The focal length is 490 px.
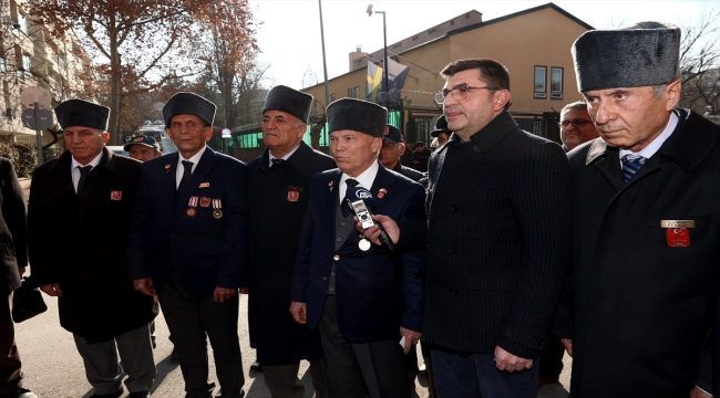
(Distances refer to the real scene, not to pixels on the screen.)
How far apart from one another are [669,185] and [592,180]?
1.03 ft

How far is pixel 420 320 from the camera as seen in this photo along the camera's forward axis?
2.57m

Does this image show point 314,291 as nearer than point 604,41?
No

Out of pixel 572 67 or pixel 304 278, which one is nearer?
pixel 304 278

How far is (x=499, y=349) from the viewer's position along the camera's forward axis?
2074 mm

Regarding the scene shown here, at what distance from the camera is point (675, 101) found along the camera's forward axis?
1924 millimetres

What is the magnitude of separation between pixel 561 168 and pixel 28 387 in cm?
432

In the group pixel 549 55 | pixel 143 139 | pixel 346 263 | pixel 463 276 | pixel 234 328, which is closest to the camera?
pixel 463 276

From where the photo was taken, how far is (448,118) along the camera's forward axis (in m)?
2.38

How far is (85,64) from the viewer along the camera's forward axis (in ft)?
61.2

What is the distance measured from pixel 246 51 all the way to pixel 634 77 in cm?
1849

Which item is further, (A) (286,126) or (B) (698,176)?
(A) (286,126)

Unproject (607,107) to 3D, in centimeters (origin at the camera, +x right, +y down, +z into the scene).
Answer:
(98, -36, 193)

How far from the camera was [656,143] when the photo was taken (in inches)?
76.7

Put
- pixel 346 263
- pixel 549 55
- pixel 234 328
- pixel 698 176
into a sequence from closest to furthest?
1. pixel 698 176
2. pixel 346 263
3. pixel 234 328
4. pixel 549 55

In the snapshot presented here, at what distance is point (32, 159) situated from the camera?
62.6 feet

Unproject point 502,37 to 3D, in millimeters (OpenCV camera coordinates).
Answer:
(7199, -8207, 24672)

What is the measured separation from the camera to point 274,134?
11.4 ft

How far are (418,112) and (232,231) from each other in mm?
11113

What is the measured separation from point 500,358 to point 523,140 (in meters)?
0.96

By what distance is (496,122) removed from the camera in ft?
7.50

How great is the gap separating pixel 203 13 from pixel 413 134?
8328 mm

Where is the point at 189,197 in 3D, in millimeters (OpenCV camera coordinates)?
(-1165, -11, 3344)
